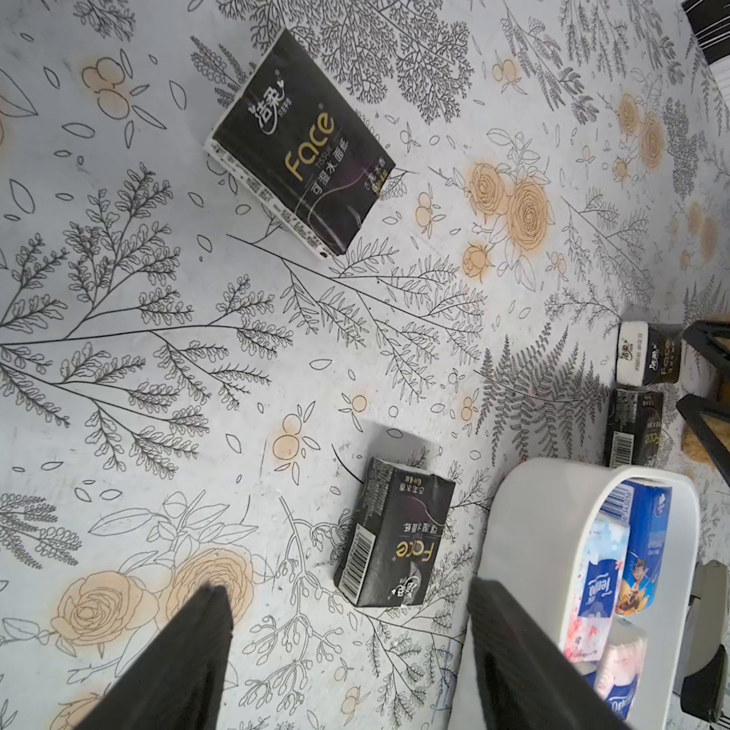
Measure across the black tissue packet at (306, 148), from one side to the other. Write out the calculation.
Real size ≈ 4.9 cm
Edge pixels: (259, 198), (349, 105)
Apparent size = √((349 − 259)² + (198 − 105)²) = 129 px
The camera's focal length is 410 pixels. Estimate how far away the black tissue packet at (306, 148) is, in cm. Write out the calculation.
Distance = focal length × real size ÷ apparent size = 410 × 4.9 ÷ 129 = 15.6 cm
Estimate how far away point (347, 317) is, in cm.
19.8
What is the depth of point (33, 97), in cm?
13.0
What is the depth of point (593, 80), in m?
0.28
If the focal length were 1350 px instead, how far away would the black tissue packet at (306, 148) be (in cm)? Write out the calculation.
Distance = focal length × real size ÷ apparent size = 1350 × 4.9 ÷ 129 = 51.3 cm
